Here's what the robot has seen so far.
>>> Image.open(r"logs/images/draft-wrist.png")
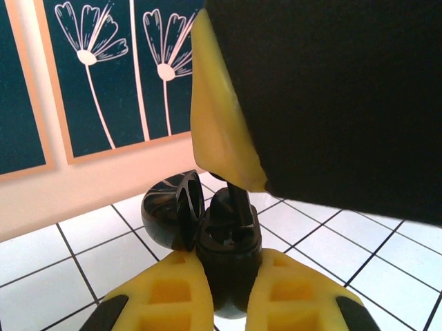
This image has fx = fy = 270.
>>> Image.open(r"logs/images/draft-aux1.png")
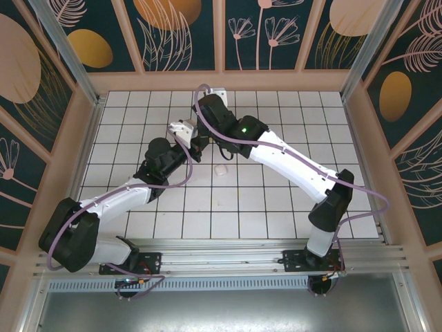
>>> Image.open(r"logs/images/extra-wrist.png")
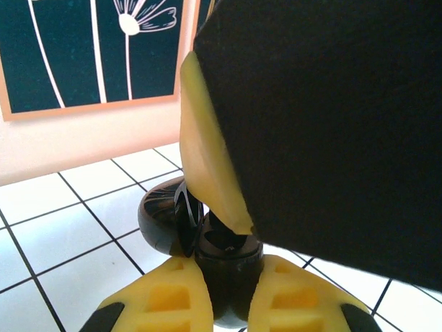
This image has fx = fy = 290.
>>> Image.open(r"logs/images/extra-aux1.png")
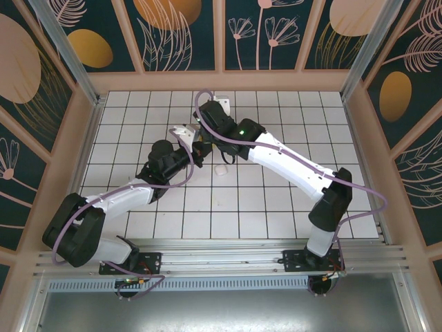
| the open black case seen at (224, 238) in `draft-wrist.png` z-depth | 84 mm |
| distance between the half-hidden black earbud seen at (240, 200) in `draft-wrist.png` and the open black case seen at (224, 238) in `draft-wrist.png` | 13 mm |
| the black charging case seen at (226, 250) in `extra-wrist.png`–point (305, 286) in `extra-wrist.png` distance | 23 mm |
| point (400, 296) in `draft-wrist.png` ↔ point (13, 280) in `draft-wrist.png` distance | 557 mm |
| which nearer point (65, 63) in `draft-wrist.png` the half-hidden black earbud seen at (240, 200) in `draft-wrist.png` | The half-hidden black earbud seen at (240, 200) in `draft-wrist.png` |
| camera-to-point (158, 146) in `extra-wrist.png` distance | 668 mm |
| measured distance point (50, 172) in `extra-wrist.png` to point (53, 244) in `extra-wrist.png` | 181 mm |
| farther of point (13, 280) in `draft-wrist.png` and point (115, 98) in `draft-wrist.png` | Point (115, 98) in `draft-wrist.png` |
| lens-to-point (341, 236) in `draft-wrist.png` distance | 510 mm |
